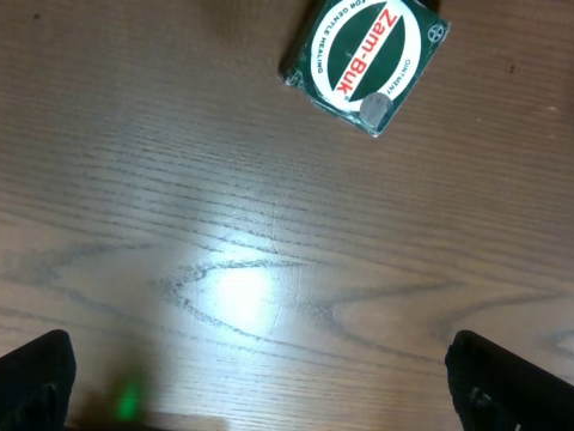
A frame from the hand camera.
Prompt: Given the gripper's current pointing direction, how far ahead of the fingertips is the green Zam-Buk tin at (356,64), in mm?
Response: roughly 135 mm

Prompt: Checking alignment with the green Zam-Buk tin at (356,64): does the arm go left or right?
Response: right

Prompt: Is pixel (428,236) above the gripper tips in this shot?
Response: yes

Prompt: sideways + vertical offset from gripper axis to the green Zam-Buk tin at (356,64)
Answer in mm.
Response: right 50 mm, up 55 mm

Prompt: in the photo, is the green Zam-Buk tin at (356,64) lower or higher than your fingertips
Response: higher

